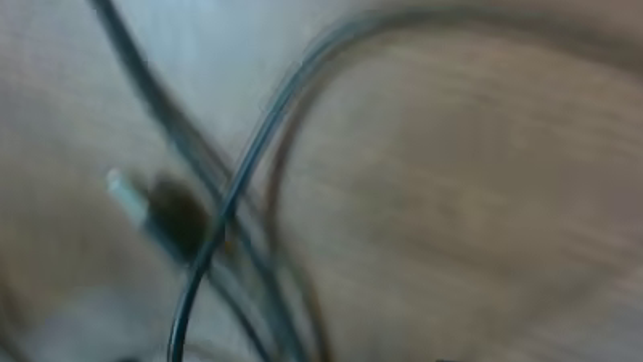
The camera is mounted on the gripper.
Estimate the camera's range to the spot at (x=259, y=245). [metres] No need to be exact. The depth is 0.14 metres.
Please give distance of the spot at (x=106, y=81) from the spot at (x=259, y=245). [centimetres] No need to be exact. I get 6 centimetres.
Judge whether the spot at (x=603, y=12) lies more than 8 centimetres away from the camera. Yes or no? yes
